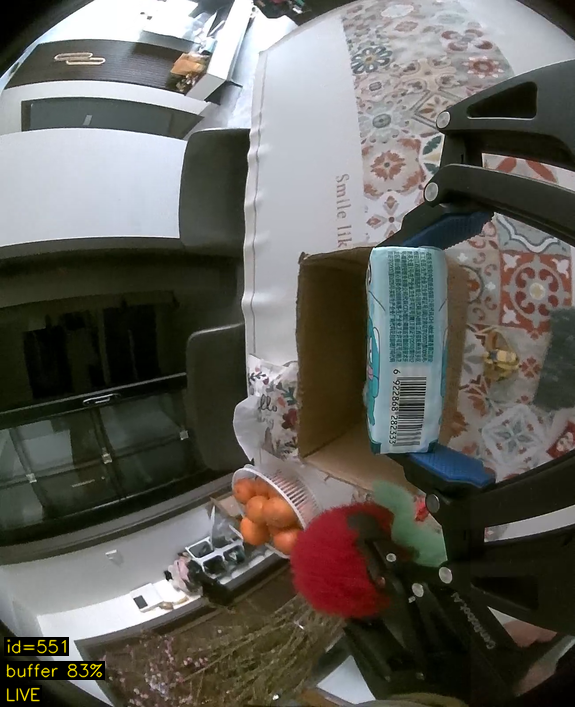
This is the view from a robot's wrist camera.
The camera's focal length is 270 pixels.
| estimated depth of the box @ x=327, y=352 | 12.6 in |
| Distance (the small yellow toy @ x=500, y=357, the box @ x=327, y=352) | 8.2 in |
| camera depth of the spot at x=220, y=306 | 67.4 in |
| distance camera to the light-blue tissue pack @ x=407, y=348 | 3.3 in |
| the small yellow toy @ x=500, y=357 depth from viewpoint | 10.0 in |
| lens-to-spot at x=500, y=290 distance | 10.4 in |
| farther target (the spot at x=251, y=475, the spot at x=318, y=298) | the spot at x=251, y=475 |
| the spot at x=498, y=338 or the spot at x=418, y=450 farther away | the spot at x=498, y=338 |
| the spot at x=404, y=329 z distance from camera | 3.3 in |
